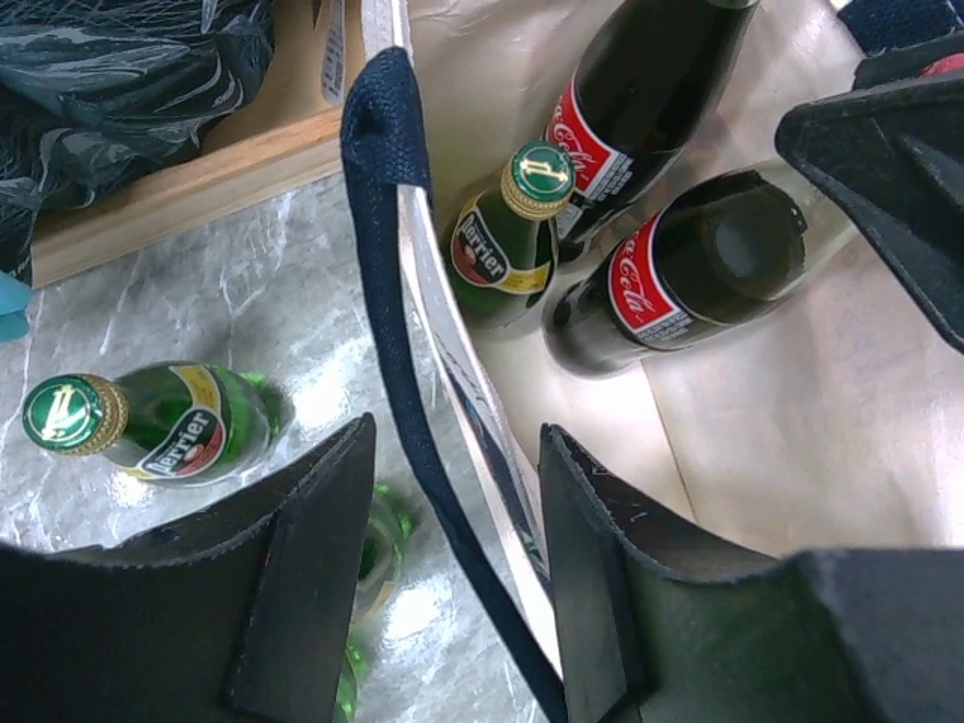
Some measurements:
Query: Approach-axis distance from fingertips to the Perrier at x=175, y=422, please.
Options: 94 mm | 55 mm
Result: 55 mm
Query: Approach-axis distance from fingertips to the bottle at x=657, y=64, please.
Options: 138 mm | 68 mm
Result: 138 mm
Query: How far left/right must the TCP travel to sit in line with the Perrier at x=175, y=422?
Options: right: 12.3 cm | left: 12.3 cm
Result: left: 12.3 cm
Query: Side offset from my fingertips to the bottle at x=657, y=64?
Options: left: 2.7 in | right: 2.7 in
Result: right: 2.7 in
